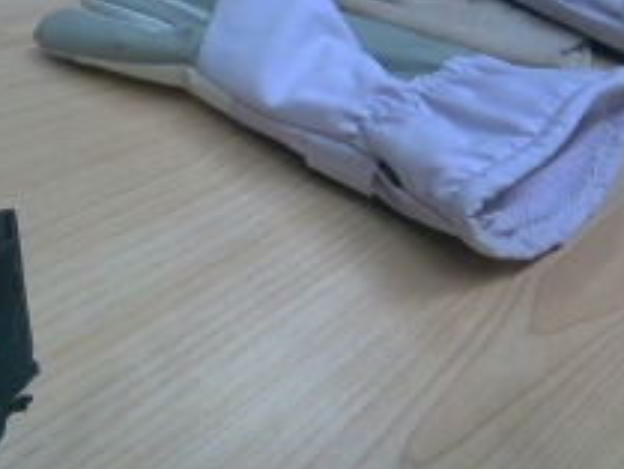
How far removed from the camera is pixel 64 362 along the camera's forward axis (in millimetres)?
160

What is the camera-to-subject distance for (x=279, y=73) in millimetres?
230

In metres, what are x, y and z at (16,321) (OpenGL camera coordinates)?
(-0.037, -0.011, -0.080)

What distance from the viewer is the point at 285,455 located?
0.145 metres

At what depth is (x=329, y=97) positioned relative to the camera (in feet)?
0.710

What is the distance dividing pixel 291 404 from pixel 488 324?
6.2 centimetres

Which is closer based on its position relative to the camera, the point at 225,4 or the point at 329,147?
the point at 329,147

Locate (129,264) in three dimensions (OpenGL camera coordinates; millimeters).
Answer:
(-54, -9, -190)

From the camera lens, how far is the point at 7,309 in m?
0.078

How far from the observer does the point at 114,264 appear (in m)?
0.189

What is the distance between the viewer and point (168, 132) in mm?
251

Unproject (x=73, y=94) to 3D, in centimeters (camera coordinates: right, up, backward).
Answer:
(-10.2, 6.0, -27.0)

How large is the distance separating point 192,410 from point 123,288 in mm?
47

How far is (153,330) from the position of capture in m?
0.171

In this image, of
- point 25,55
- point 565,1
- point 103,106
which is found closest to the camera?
point 103,106

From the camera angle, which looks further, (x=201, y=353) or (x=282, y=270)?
(x=282, y=270)

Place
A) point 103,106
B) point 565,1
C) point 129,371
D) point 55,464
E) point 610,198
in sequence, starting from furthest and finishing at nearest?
point 565,1
point 103,106
point 610,198
point 129,371
point 55,464

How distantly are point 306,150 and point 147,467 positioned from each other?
120 mm

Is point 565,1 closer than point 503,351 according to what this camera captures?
No

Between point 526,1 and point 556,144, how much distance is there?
0.655ft

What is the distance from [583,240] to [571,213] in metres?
0.014

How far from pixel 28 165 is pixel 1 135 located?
0.025m

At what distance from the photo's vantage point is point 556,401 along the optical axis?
0.164 meters
